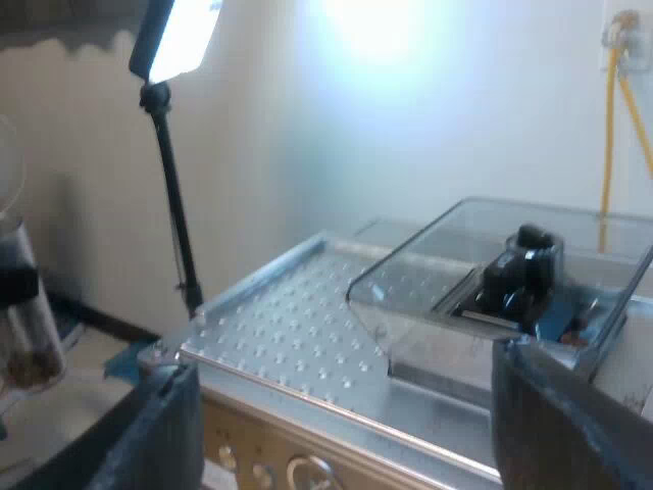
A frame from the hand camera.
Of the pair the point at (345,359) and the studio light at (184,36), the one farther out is the studio light at (184,36).
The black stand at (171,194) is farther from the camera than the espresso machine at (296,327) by 0.93 m.
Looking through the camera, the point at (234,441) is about 0.39 m away.
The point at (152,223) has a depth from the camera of 2.14 m.
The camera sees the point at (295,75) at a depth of 1.43 m.
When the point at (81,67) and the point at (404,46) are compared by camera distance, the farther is the point at (81,67).
